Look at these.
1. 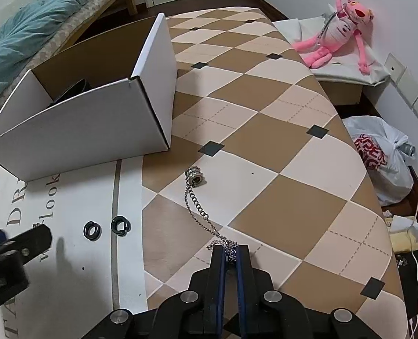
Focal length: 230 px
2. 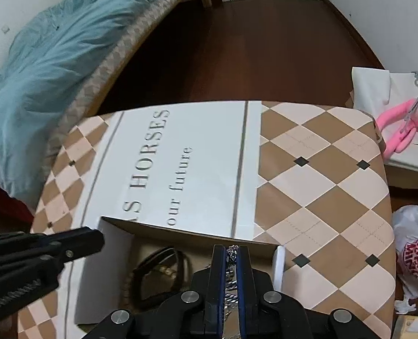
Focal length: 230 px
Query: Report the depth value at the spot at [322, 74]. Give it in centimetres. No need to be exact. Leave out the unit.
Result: 98
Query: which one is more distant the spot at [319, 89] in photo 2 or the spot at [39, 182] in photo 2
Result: spot at [319, 89] in photo 2
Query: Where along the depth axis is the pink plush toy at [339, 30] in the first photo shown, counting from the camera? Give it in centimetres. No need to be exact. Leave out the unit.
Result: 56
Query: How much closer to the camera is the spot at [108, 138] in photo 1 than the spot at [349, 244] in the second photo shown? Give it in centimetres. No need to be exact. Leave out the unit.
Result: 5
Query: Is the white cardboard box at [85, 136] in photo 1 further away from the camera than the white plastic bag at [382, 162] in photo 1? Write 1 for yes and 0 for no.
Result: 0
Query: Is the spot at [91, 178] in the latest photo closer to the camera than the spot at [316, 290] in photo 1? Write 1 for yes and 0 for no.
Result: 0
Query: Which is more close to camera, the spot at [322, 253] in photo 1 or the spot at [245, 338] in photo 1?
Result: spot at [245, 338] in photo 1
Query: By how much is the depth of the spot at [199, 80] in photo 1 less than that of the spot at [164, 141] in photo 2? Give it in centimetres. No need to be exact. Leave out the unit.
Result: 11
